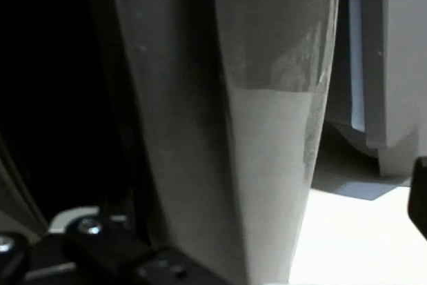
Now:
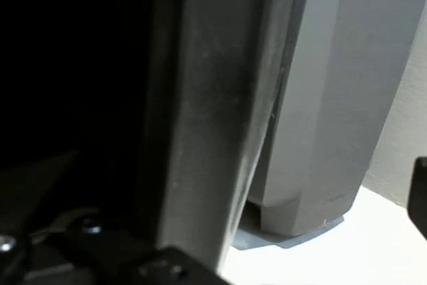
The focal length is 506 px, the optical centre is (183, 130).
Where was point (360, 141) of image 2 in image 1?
out of view
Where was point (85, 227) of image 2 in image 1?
on the gripper
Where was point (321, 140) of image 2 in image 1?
[425, 67]
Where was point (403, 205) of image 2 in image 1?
out of view
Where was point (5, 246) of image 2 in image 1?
on the gripper
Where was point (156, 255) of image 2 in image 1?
on the gripper
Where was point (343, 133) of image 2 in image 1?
out of view
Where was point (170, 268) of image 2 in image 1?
on the gripper
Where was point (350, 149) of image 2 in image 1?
out of view
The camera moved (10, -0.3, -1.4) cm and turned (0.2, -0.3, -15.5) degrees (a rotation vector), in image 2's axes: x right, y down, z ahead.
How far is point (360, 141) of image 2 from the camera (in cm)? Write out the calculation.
Match in image 1: out of view, so can't triangulate
Depth by eye ≈ 53.5 cm
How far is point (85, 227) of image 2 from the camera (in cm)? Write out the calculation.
Match in image 1: it moves with the camera, so can't triangulate
Depth by eye ≈ 11.4 cm
